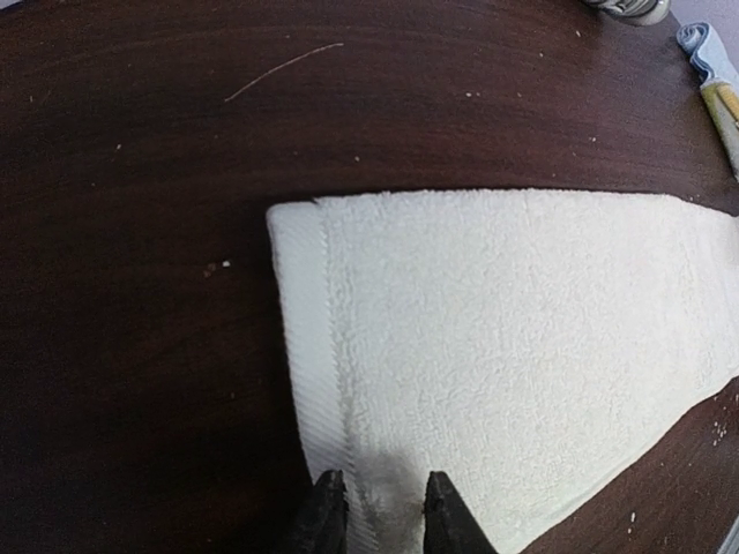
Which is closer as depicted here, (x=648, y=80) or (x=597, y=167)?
(x=597, y=167)

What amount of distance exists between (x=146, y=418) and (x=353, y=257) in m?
0.073

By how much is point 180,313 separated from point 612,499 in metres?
0.185

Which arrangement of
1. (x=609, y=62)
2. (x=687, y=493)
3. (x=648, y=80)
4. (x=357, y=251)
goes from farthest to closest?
(x=648, y=80), (x=609, y=62), (x=687, y=493), (x=357, y=251)

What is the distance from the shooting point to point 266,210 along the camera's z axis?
10.8 centimetres

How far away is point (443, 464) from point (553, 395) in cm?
5.1

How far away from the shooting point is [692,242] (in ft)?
0.657

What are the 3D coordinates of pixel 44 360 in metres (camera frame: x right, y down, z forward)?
(-0.089, 0.019, 0.076)

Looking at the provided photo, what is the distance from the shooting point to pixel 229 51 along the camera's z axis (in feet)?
0.374

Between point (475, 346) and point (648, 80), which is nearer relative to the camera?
point (475, 346)

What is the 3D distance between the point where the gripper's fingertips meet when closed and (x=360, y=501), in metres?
0.011

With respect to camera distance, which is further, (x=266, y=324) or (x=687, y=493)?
(x=687, y=493)

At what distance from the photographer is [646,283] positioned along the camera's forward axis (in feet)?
0.548

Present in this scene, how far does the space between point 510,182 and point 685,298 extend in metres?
0.142

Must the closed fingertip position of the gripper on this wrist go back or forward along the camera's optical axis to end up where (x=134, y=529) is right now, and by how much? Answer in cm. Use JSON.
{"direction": "back", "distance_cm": 1.8}

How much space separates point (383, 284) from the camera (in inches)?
4.47

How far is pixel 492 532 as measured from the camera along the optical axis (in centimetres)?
11.1

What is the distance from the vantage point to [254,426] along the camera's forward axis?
0.094 meters

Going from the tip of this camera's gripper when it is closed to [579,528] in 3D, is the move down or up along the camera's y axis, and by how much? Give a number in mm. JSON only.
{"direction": "down", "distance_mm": 47}

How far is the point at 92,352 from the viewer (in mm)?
82

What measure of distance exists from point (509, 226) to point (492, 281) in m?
0.024

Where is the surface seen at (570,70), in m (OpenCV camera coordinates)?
(0.118, -0.134, 0.194)

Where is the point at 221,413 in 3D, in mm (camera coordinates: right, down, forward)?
(-41, 33, 92)

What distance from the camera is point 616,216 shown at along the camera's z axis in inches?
6.65

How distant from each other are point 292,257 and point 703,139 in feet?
1.411

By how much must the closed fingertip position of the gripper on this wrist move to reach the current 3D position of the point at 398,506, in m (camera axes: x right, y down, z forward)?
(0.005, 0.011, 0.008)

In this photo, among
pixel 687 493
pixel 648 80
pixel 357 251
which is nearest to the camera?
pixel 357 251
